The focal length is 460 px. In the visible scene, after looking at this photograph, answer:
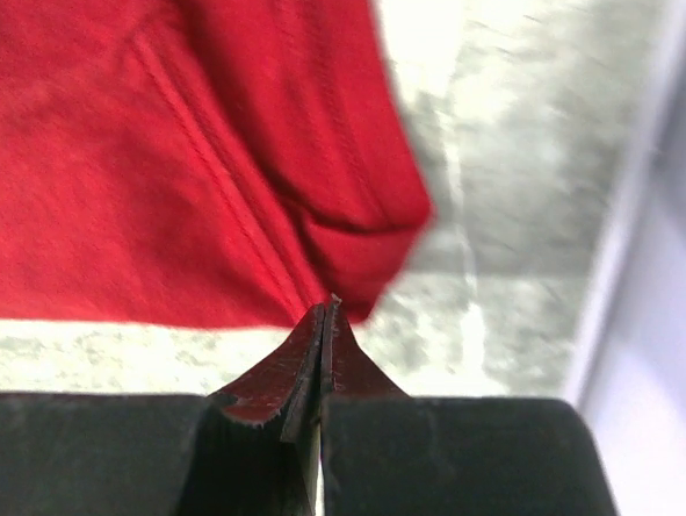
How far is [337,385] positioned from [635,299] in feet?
0.450

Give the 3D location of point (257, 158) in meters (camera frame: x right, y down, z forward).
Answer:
(-0.027, -0.031, 0.144)

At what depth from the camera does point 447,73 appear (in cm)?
13.3

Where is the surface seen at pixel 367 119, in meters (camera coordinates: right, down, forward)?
(0.007, -0.041, 0.136)

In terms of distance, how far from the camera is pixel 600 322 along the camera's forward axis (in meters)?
0.173

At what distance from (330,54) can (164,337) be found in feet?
0.443

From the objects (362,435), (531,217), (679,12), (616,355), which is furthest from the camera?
(616,355)

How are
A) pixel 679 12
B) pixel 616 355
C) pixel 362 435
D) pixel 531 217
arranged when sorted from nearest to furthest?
1. pixel 362 435
2. pixel 679 12
3. pixel 531 217
4. pixel 616 355

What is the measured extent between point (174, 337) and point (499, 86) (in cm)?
15.8

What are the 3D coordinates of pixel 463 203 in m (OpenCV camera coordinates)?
(0.040, -0.018, 0.153)

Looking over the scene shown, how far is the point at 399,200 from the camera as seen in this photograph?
147 mm

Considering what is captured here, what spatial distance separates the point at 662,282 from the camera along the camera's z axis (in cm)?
15.8

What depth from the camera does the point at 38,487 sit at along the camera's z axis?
3.0 centimetres

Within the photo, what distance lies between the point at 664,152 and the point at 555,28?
5.4cm

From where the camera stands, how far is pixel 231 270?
0.159 m

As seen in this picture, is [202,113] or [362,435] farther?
[202,113]

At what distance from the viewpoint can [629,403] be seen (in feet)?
0.607

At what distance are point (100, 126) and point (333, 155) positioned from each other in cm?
7.1

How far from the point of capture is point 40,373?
0.215 m

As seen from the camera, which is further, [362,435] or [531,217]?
[531,217]

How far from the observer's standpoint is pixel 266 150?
143 mm

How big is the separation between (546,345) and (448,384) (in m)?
0.042

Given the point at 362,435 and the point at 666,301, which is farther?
the point at 666,301
